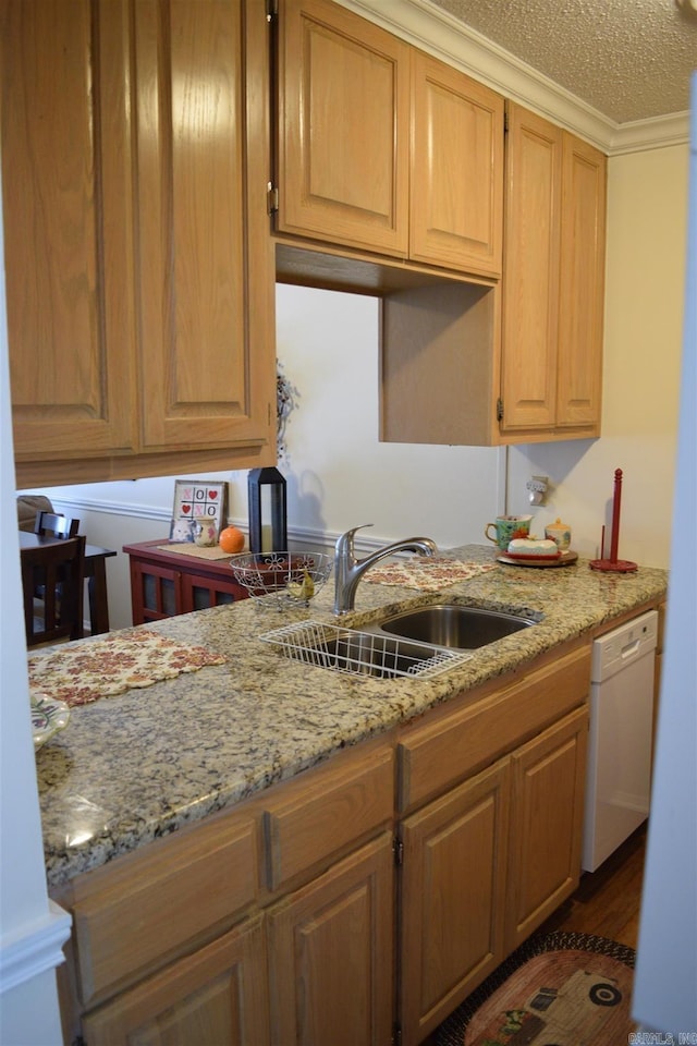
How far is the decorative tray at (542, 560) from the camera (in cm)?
283.0
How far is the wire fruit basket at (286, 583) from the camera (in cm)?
227.5
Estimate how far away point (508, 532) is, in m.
2.977
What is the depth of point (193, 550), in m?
3.982
